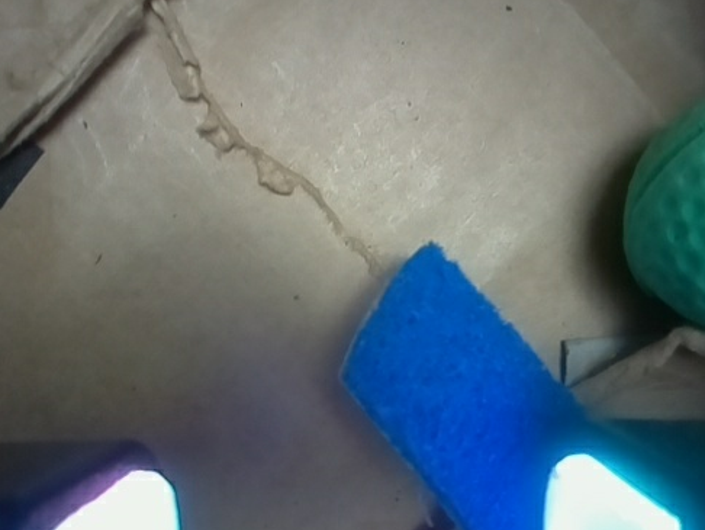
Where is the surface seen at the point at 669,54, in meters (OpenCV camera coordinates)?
(0.068, -0.046, 0.102)

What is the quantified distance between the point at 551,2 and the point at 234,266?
8.5 cm

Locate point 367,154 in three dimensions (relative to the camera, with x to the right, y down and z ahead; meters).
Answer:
(0.003, -0.022, 0.096)

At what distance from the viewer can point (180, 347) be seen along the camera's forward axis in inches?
3.61

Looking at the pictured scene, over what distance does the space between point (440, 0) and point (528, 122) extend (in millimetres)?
30

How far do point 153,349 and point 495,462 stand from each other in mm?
67

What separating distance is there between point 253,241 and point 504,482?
0.064 m

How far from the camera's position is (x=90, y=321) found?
0.089 metres

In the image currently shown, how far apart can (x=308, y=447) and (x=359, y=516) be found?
0.061ft

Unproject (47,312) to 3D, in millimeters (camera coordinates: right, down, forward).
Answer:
(-59, 9, 88)

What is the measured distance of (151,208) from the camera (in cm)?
9.1

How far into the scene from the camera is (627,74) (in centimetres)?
10.3

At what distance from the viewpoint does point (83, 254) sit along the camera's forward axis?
0.292 feet

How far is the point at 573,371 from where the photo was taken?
101 millimetres

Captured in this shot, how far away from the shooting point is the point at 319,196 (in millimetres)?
95

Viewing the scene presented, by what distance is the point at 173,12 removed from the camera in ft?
0.296

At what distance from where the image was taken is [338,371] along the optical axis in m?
0.096

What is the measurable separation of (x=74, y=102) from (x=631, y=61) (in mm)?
114
